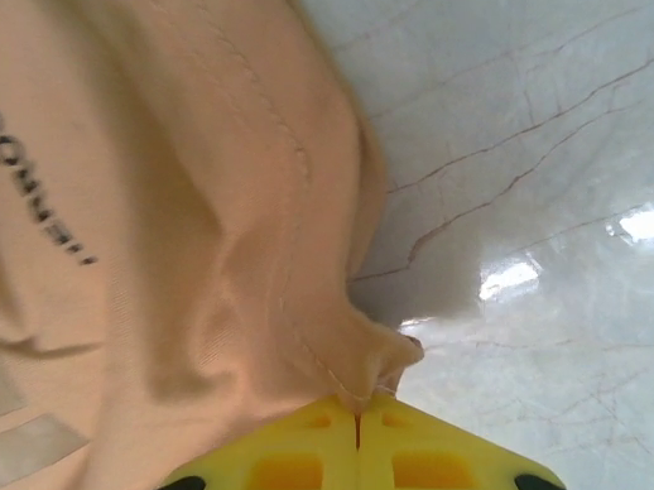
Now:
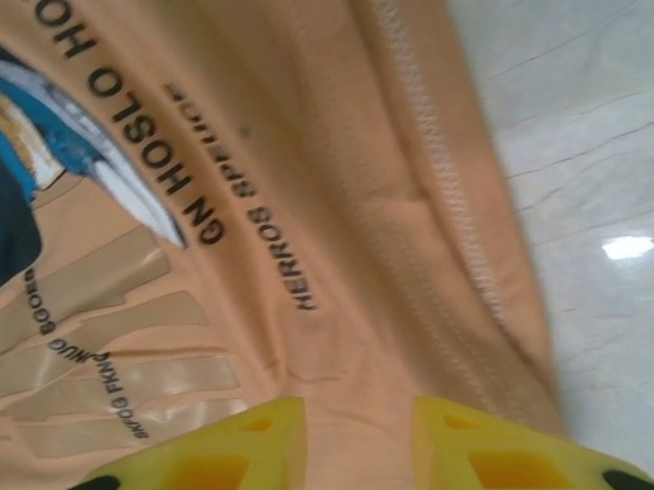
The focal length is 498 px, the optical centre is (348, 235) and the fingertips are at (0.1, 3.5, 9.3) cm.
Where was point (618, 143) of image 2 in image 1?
[611, 93]
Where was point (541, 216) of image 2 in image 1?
[502, 215]
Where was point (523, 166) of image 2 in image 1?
[468, 144]
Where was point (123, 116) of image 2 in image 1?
out of view
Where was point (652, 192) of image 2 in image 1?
out of view
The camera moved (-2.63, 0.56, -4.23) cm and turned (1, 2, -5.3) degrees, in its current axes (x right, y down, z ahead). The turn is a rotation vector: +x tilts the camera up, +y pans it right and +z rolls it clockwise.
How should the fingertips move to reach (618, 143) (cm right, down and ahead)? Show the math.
Match in image 1: (611, 93)
Lens distortion: small
With the camera's turn undone = (611, 93) rotated by (-1, -2, 5.3) degrees = (599, 128)
Parallax in x = 599 - 618 = -19 px
Pixels from centre = 599 - 348 = 251 px
Depth = (focal length · move right - pixels from centre · move ahead) / parallax = (498 · (-2.63) - 251 · (-4.23)) / (-19) = (-1309.74 - (-1061.73)) / (-19) = -248.01 / (-19) = 13.1 cm
Right of the camera = (x - centre x) · depth / focal length = (618 - 348) · 13.1 / 498 = 7.1 cm
Down from the camera = (y - centre y) · depth / focal length = (143 - 235) · 13.1 / 498 = -2.4 cm
Offset = (right, down, depth) - fingertips = (7.1, -2.4, 13.1) - (0.1, 3.5, 9.3) = (7.0, -5.9, 3.8) cm
Between the fingers? no
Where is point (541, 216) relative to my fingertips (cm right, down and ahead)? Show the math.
Match in image 1: (502, 215)
Lens distortion: small
With the camera's turn undone = (502, 215) rotated by (-1, -2, 5.3) degrees = (484, 237)
Parallax in x = 484 - 541 = -57 px
Pixels from centre = 484 - 348 = 136 px
Depth = (focal length · move right - pixels from centre · move ahead) / parallax = (498 · (-2.63) - 136 · (-4.23)) / (-57) = (-1309.74 - (-575.28)) / (-57) = -734.46 / (-57) = 12.9 cm
Right of the camera = (x - centre x) · depth / focal length = (541 - 348) · 12.9 / 498 = 5.0 cm
Down from the camera = (y - centre y) · depth / focal length = (216 - 235) · 12.9 / 498 = -0.5 cm
Offset = (right, down, depth) - fingertips = (5.0, -0.5, 12.9) - (0.1, 3.5, 9.3) = (4.9, -4.0, 3.6) cm
Between the fingers? no
